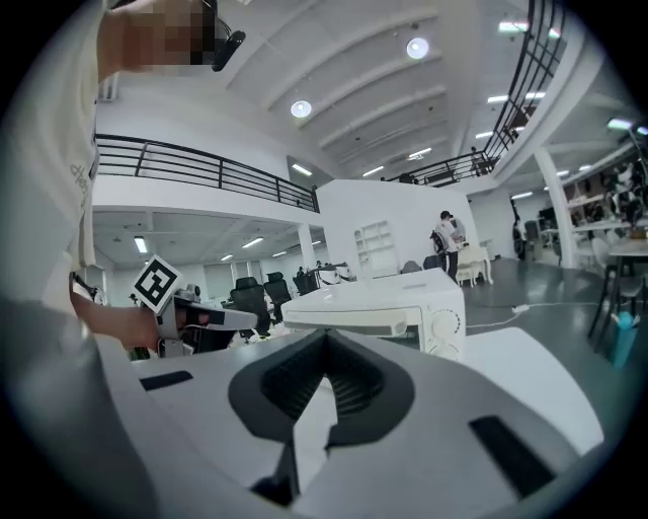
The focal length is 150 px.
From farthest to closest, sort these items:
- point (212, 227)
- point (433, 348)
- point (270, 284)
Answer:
point (212, 227) > point (270, 284) > point (433, 348)

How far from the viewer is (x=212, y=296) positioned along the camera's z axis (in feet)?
19.51

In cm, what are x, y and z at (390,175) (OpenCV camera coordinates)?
(356.7, -454.1, 755.7)

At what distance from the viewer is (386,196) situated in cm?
364.4

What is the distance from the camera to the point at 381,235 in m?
3.73

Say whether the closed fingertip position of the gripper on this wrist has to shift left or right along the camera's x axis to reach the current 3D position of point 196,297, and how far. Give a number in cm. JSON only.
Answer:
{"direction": "left", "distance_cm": 21.4}

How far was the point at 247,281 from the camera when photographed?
219.1 cm

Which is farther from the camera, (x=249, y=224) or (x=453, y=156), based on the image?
(x=453, y=156)

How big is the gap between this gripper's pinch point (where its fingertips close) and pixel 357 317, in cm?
18.6

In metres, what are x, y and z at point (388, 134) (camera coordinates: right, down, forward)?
(2.683, -5.323, 5.285)

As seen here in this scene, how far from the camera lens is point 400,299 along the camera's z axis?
0.790ft

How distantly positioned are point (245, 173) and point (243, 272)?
5295mm

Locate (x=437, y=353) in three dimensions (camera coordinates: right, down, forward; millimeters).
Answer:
(189, 162, 199)

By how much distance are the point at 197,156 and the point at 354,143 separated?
6.13m

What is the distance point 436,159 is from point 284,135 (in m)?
7.35

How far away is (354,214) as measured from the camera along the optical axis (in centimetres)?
406.8

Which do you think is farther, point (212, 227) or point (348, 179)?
point (348, 179)

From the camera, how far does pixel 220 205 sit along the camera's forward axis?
7.404 ft

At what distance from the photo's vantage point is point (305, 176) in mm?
6622

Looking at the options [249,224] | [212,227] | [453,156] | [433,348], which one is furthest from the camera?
[453,156]

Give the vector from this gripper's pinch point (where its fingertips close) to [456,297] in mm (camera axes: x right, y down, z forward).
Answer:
(205, 8, 81)

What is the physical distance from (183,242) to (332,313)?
5139 millimetres

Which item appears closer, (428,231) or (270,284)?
(270,284)

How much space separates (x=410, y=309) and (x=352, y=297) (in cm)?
12.3

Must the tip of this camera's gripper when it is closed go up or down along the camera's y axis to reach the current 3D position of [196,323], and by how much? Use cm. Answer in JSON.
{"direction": "down", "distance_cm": 3.9}

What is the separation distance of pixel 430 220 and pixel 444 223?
0.70 metres

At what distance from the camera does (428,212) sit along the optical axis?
3.21 metres
